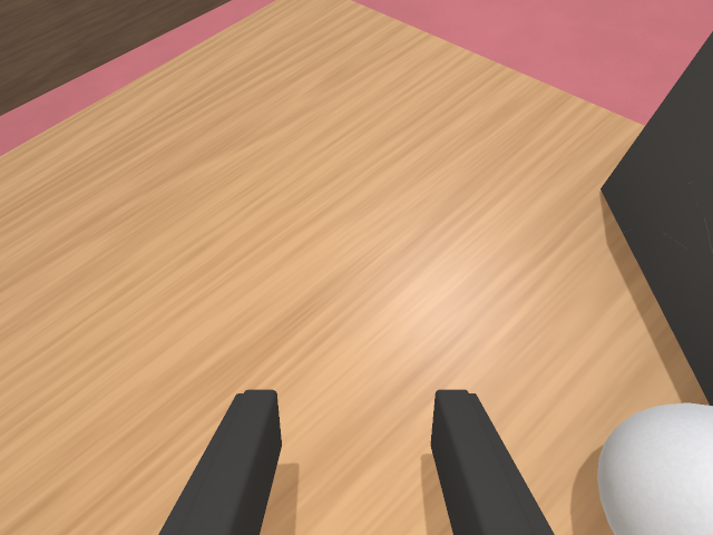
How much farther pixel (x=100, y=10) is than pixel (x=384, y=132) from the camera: 15.2cm.
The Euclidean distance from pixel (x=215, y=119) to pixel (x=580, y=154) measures 19.6cm.
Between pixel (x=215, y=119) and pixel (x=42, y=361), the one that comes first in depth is pixel (x=42, y=361).
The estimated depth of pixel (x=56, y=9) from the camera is 30.8cm.
